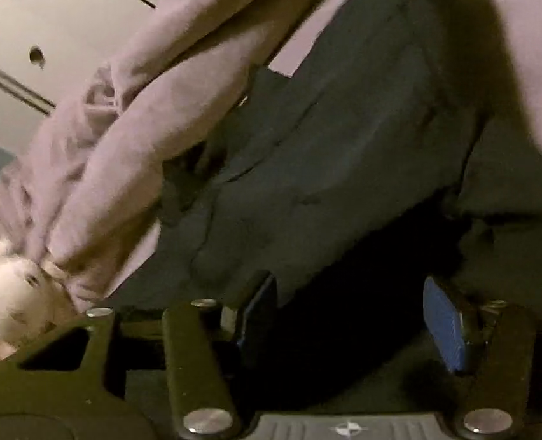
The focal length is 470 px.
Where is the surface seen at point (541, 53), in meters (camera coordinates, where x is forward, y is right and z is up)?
(0.201, 0.136, 0.084)

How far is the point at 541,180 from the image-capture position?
14.0cm

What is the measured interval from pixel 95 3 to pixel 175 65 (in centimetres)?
165.6

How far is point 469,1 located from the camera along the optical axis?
266 mm

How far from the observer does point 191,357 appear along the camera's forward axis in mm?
79

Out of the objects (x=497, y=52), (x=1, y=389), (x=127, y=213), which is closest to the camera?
(x=1, y=389)

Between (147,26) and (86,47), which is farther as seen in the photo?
(86,47)

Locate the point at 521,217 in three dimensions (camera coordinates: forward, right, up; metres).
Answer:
(0.140, 0.081, -0.001)

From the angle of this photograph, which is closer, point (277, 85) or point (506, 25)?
point (506, 25)

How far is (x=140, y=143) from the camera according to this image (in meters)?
0.635

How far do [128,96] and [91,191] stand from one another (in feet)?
0.521

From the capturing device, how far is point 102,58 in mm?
2087

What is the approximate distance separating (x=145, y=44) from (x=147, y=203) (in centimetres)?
23.1

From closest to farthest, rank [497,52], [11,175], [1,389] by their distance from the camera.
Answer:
[1,389]
[497,52]
[11,175]

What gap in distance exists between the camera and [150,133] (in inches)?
24.52

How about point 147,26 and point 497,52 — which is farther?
point 147,26

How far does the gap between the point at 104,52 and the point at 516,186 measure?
2.257m

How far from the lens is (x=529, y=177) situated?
0.465ft

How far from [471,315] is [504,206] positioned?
0.069m

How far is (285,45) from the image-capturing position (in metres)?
0.520

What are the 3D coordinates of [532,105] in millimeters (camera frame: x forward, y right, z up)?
(196, 123, 53)

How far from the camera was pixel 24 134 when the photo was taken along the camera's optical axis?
92.90 inches

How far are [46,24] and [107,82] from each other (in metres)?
1.541
